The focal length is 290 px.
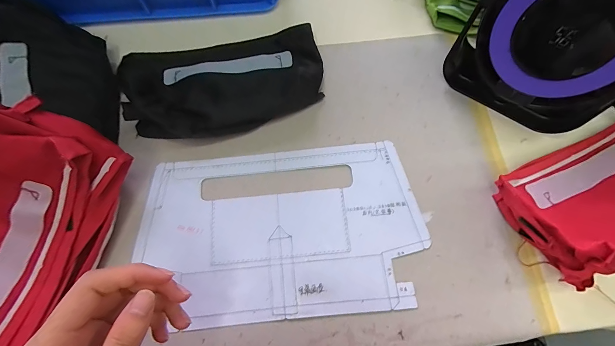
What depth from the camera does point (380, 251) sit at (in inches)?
11.32

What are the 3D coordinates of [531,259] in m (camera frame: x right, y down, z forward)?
(0.220, 0.085, 0.282)

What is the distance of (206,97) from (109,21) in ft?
0.542

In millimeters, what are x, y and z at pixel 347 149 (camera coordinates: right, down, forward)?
(45, -26, 323)

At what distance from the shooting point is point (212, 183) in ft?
1.038

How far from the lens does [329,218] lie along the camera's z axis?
30.0 cm

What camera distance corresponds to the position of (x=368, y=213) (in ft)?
0.984

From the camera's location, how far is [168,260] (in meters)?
0.287

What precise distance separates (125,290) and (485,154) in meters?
0.360

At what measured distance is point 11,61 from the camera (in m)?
0.307

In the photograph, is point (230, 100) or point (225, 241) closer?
point (225, 241)

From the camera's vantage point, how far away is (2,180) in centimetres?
24.6

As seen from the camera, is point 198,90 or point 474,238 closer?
point 474,238

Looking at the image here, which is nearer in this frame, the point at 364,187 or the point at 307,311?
the point at 307,311

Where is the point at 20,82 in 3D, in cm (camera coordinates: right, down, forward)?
(-31.5, -10.0, 31.6)

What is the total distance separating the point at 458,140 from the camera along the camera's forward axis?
328 mm

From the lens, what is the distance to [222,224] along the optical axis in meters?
0.301

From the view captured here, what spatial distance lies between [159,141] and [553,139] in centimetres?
44.3

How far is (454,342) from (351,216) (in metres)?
0.145

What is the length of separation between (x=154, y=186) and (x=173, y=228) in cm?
5.3

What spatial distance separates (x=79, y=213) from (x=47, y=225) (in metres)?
0.028
